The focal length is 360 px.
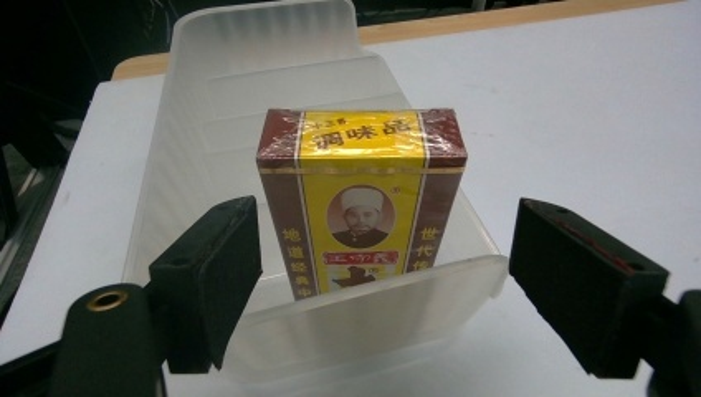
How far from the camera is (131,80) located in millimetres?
362

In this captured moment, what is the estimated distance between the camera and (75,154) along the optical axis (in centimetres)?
28.7

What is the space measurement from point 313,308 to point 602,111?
33.4 centimetres

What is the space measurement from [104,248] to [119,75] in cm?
26.4

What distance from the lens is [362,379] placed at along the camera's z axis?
0.177 metres

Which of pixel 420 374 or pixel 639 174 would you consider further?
pixel 639 174

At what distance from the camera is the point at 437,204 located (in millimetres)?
114

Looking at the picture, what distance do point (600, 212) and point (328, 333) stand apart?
216 millimetres

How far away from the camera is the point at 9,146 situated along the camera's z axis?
1167mm

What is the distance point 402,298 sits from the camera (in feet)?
0.405

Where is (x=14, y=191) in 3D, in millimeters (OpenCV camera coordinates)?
(-1061, -25, 1122)

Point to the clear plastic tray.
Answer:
(250, 91)

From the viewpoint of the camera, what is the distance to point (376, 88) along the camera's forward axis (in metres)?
0.269

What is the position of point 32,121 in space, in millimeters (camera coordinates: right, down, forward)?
(-948, -230, 1059)

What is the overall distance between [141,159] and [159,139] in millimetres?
150

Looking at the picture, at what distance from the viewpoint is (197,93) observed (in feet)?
0.748

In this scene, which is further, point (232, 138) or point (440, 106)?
point (440, 106)

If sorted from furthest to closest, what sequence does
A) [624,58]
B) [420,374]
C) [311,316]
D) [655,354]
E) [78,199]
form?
[624,58] → [78,199] → [420,374] → [311,316] → [655,354]
